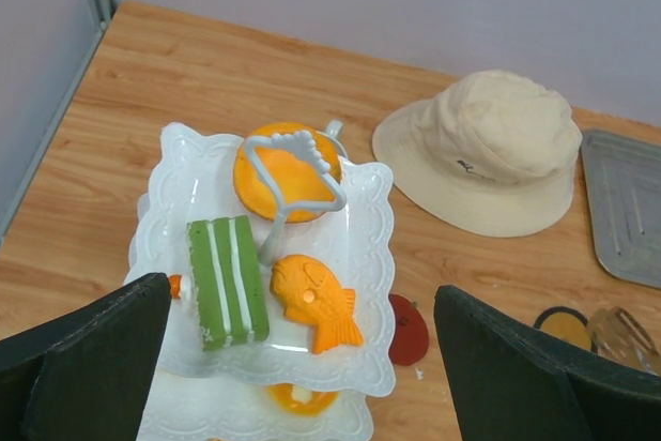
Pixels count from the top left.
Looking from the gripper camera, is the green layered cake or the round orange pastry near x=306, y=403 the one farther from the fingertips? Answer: round orange pastry
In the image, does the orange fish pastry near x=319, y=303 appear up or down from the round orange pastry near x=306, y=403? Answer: up
